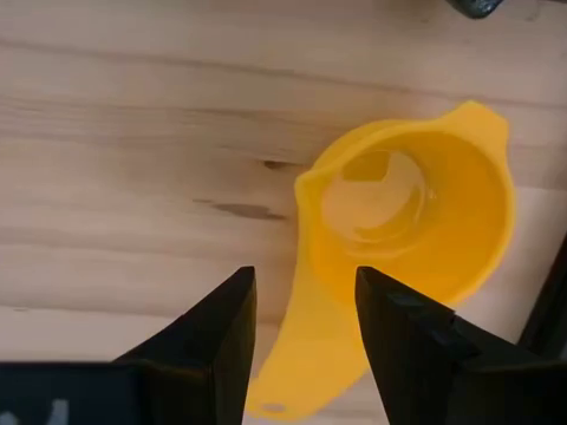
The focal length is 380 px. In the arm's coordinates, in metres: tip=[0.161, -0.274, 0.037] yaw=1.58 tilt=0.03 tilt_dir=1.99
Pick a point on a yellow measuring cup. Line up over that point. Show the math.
Yellow measuring cup: pixel (404, 190)
Where the gripper would land: (307, 264)
Gap right in the picture ~ 0.040 m
Gap up in the picture ~ 0.014 m
Picture right, in the arm's axes = (cos(yaw), sin(yaw)) = (cos(1.58), sin(1.58)) = (-0.009, 1.000)
Picture up, in the arm's axes = (-sin(yaw), cos(yaw)) = (-1.000, -0.009)
Move = gap right * picture right + gap up * picture up = 0.040 * (-0.009, 1.000) + 0.014 * (-1.000, -0.009) = (-0.014, 0.040) m
New position = tip + move = (0.161, -0.274) + (-0.014, 0.040) = (0.147, -0.234) m
Length of the move = sqrt((-0.014)**2 + 0.040**2) = 0.042 m
Lined up before the move (within 0.02 m)? 0.042 >= 0.02, so no
